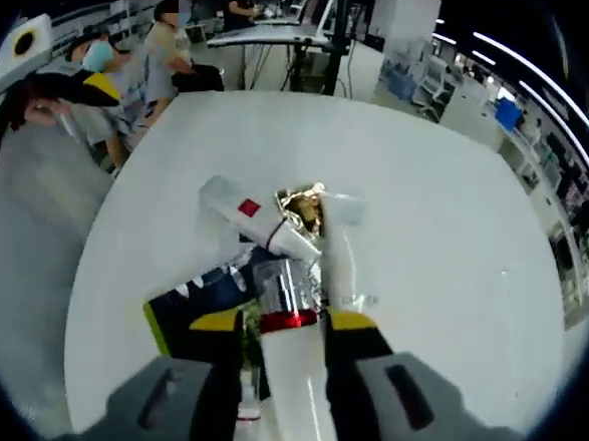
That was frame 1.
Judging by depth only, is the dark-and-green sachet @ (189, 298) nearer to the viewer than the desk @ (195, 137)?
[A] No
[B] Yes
B
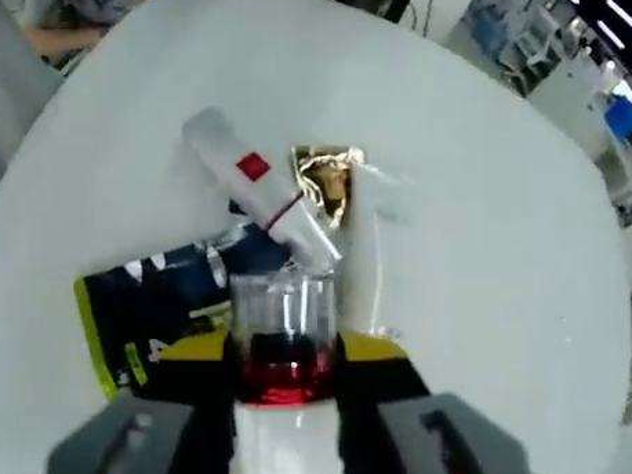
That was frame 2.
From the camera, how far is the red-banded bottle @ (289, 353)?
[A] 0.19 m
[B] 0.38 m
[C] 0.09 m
C
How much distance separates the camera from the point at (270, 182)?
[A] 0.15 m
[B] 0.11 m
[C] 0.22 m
A
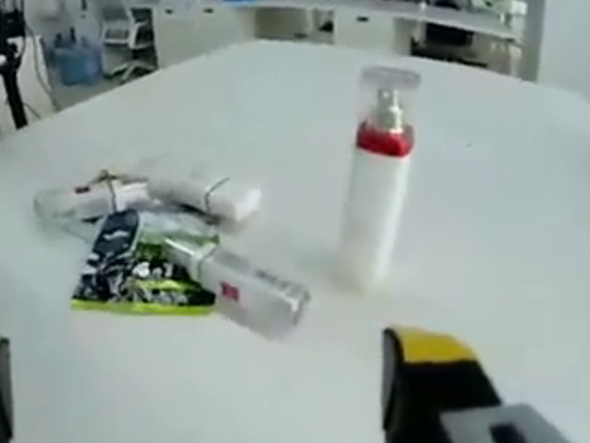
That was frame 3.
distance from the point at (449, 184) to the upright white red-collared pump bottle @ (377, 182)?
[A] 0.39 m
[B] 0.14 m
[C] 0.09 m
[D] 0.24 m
D
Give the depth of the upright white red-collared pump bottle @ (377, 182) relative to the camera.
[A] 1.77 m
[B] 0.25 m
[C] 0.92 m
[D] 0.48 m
B
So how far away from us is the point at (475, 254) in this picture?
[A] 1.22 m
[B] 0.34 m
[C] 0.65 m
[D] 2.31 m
B
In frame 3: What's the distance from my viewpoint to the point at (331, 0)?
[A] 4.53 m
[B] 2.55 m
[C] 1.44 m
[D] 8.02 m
B
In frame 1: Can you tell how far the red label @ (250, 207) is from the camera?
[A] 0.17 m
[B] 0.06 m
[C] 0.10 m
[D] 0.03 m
A
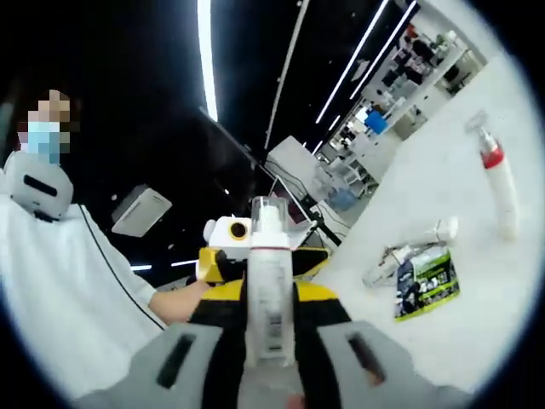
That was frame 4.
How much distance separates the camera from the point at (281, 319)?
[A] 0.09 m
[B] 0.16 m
A
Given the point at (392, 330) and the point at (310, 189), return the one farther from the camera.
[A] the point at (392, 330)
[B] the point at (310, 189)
B
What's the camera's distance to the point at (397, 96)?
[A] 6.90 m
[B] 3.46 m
B
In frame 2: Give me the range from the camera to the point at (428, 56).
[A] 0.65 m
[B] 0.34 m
B
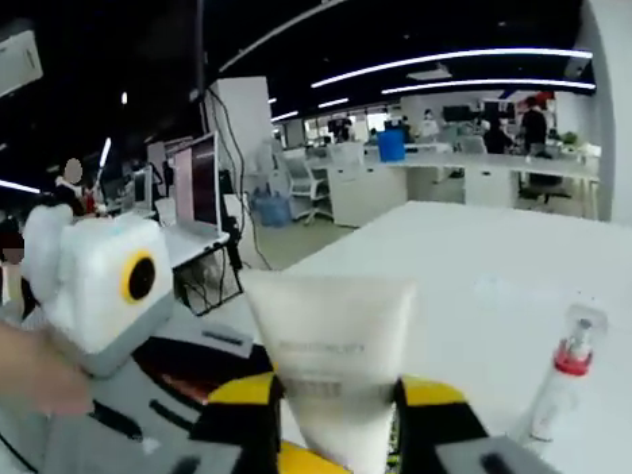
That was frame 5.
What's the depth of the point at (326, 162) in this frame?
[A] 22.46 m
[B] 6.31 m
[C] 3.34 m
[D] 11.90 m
C
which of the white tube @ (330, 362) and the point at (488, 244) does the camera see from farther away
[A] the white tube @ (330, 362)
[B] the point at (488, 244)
B
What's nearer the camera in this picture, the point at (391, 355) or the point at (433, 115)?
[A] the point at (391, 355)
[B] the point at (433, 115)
A
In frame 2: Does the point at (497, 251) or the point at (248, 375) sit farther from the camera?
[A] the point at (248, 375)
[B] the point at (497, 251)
B
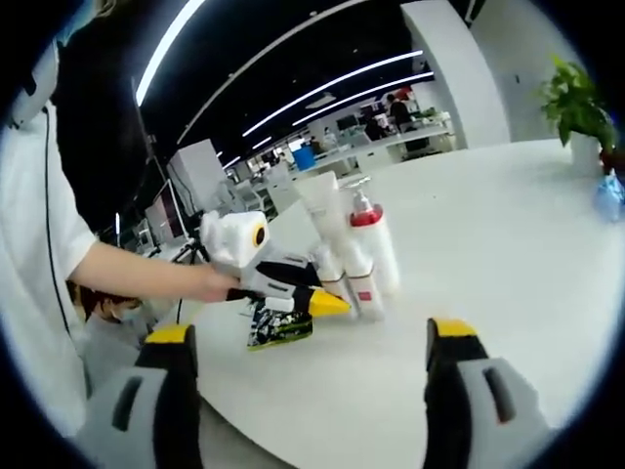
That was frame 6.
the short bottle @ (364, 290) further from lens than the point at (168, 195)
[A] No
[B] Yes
A
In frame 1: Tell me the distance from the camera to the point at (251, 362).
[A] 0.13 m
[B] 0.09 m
A
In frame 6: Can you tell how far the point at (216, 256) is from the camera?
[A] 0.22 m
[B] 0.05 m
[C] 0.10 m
A
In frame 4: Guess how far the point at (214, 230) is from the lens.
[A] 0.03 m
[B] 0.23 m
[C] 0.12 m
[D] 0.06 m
B
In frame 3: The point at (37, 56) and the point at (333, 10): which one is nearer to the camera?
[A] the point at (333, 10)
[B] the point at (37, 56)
B
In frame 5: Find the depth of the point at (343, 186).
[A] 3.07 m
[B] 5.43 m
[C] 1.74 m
A
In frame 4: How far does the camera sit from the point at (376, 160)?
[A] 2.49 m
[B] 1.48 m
A
